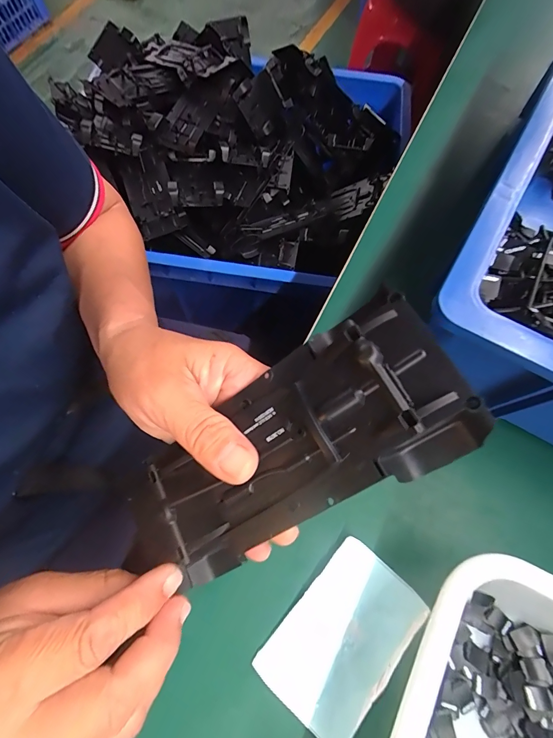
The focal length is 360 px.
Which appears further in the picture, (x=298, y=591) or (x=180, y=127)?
(x=180, y=127)

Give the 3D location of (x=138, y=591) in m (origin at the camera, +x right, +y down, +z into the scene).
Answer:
(-0.063, 0.101, 0.163)

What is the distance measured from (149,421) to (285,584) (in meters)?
0.14

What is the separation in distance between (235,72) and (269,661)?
0.77 m

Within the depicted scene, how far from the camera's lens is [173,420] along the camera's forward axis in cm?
16.9

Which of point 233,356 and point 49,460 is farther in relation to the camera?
point 49,460

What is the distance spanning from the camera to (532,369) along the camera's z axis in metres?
0.19

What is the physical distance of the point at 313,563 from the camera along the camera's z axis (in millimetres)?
238

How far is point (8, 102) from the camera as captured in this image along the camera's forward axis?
0.21 m

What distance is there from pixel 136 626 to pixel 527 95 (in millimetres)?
578

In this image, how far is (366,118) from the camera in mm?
654

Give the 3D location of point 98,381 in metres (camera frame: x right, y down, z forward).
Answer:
(-0.161, 0.011, 0.325)

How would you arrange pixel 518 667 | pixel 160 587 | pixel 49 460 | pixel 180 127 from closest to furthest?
1. pixel 160 587
2. pixel 518 667
3. pixel 49 460
4. pixel 180 127

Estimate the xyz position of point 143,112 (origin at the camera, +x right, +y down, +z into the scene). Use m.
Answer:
(-0.210, -0.406, 0.567)

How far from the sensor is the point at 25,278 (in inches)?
8.79

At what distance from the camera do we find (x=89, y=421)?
0.34 m

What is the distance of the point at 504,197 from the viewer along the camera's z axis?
0.21 meters

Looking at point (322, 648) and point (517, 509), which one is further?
point (517, 509)

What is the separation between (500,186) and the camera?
0.21 m

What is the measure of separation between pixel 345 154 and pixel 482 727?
28.47 inches

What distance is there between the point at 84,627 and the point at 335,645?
16.1cm

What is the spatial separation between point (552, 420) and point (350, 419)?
16.8cm

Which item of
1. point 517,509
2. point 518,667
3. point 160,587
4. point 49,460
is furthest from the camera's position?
point 49,460
